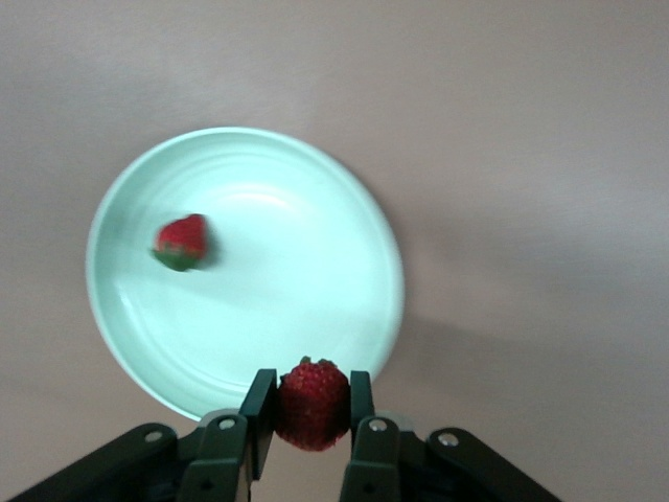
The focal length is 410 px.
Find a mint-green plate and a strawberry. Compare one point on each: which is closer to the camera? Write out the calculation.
Mint-green plate: pixel (315, 303), depth ≈ 27.1 cm
Strawberry: pixel (312, 404), depth ≈ 13.9 cm
Comparison: 13.9 < 27.1
Closer to the camera: strawberry
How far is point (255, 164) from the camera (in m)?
0.250
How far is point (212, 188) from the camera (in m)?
0.260
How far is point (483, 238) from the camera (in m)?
0.259
